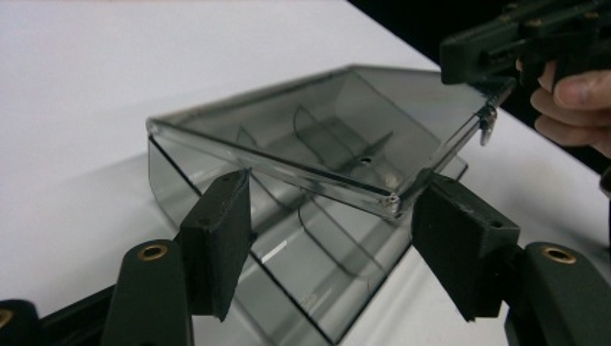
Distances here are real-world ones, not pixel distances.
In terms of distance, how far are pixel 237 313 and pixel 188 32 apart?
0.884ft

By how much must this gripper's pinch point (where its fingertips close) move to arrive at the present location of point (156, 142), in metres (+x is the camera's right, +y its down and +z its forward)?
(-0.083, -0.023, 0.039)

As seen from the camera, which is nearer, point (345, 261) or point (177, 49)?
point (345, 261)

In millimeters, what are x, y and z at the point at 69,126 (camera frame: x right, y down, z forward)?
(-144, -29, 190)

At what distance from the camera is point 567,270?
5.9cm

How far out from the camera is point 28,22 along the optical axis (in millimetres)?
235

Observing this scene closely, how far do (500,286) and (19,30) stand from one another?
32.3 centimetres

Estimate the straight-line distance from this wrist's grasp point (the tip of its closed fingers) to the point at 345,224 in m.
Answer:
0.11

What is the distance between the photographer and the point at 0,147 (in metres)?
0.17

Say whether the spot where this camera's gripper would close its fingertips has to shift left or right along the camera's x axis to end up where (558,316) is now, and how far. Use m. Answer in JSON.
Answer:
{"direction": "right", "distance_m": 0.031}

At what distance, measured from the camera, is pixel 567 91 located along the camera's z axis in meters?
0.18

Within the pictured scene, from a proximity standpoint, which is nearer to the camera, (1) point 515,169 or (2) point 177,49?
(2) point 177,49

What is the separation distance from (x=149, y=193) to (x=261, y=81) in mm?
159

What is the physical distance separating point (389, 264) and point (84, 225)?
178 mm

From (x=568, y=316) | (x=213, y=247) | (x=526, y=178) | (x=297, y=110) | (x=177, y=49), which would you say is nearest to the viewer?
(x=568, y=316)

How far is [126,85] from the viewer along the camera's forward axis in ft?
0.75

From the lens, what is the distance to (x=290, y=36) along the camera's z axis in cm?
37.9

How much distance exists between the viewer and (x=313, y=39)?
0.40 meters

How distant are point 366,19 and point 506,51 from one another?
0.40 meters

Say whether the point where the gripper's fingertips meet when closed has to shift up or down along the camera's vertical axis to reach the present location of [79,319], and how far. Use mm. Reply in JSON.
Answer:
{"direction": "down", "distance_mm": 20}

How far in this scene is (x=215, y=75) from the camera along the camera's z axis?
27.6cm

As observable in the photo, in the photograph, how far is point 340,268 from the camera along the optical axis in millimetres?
191

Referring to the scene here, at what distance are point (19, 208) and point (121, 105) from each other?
0.09 m

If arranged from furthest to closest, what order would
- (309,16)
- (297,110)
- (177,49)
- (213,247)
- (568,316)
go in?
(309,16) → (177,49) → (297,110) → (213,247) → (568,316)

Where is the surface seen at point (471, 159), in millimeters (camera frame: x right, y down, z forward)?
(182, -15, 341)

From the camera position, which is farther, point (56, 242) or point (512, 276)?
point (56, 242)

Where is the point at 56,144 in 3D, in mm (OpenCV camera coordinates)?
(-143, -16, 178)
